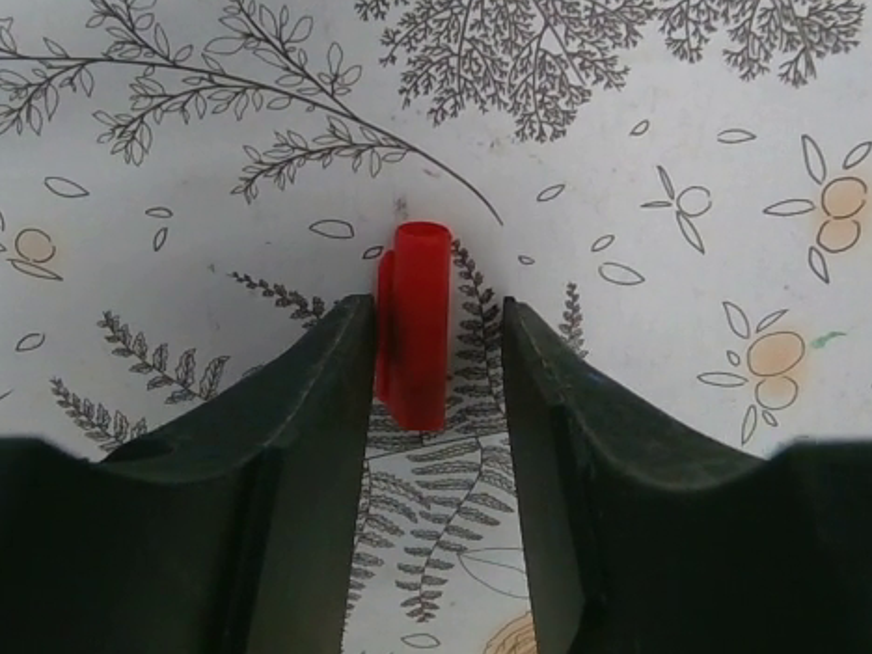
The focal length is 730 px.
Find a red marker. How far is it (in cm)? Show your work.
Position in the image: (414, 269)
Endpoints: (410, 429), (414, 222)
Size in the image = √((414 − 410)² + (429 − 222)²) = 207 px
True size ≈ 4.2 cm
Distance = focal length × true size / size in the image = 730 × 4.2 / 207 = 14.8 cm
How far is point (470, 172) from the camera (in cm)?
14.3
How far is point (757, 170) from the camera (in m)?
0.146
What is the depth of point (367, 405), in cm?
10.2
